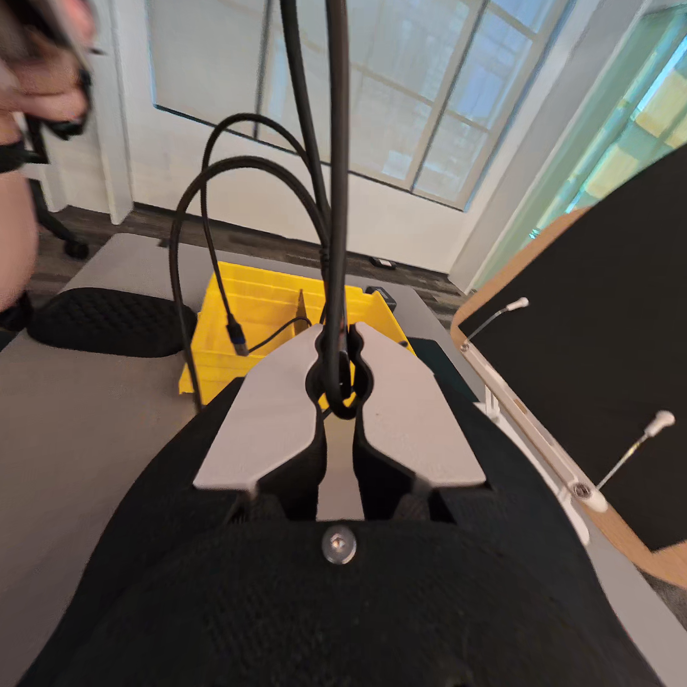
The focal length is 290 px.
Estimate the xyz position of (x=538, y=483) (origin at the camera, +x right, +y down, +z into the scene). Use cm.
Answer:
(4.3, 3.1, 6.4)

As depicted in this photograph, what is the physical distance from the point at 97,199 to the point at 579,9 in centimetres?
406.6

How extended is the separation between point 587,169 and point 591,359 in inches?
173.94

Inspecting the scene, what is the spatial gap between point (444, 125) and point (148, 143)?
8.289 ft

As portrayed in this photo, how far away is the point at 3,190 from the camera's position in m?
0.24

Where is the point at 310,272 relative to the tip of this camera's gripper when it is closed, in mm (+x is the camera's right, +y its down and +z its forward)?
(-85, -182, 616)

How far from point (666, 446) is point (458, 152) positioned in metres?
3.41

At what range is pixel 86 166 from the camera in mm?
2023

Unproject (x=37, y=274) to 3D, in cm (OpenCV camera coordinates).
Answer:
(-155.1, -34.7, 146.0)

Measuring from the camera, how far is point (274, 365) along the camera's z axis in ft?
0.33

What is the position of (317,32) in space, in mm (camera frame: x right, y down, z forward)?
(-187, -2275, 2110)

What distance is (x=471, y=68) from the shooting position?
246.0 cm

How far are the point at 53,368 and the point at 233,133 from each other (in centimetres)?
264.9

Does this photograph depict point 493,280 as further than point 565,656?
Yes

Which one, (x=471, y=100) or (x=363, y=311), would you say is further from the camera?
(x=471, y=100)

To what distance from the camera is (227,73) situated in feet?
6.93

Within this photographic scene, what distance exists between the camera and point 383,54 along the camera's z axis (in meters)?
2.27

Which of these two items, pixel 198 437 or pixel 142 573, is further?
pixel 198 437

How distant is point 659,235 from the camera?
0.968 feet

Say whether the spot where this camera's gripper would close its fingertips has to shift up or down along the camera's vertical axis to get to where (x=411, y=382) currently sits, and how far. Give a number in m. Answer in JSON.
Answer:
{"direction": "down", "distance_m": 0.019}

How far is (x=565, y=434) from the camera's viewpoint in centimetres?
28.4

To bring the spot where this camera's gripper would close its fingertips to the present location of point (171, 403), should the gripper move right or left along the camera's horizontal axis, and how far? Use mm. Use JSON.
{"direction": "left", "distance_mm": 208}

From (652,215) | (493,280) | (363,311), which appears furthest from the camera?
(363,311)

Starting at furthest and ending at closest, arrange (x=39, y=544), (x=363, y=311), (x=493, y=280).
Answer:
(x=363, y=311)
(x=493, y=280)
(x=39, y=544)

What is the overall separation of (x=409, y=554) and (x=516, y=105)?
151.35 inches

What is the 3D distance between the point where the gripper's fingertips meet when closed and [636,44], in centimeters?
399.5

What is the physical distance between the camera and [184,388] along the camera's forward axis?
328mm
